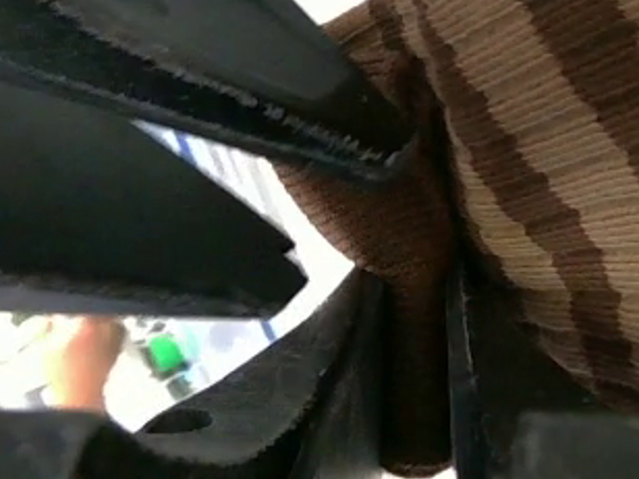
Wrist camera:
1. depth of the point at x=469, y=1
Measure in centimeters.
9.3
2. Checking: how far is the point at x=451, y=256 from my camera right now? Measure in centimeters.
13.3
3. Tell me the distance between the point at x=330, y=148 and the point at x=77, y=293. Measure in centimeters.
3.4
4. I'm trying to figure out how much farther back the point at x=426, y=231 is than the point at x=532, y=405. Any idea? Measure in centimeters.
5.0
